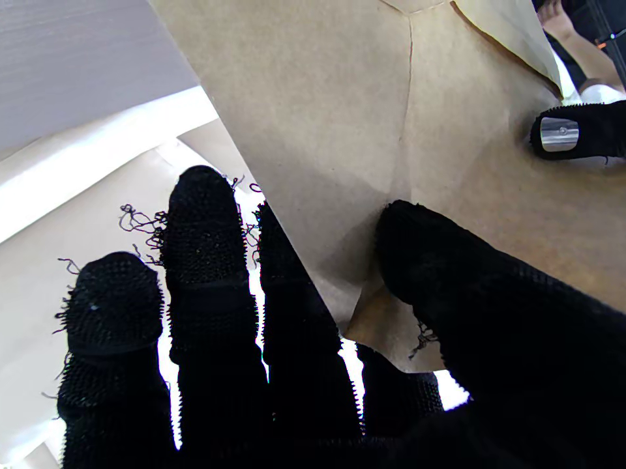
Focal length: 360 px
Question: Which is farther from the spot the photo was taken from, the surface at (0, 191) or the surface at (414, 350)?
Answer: The surface at (0, 191).

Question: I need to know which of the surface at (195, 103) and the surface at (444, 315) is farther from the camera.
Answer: The surface at (195, 103).

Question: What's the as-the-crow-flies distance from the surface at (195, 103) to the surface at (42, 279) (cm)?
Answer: 29.4cm.

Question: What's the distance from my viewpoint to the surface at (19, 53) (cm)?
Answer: 27.6cm.

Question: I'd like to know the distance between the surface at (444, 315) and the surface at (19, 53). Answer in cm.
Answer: 36.7cm.

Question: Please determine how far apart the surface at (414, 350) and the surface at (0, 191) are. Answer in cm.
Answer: 48.0cm.

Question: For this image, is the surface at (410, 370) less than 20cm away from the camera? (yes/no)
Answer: Yes.

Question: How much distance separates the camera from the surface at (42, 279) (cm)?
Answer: 40.9cm.

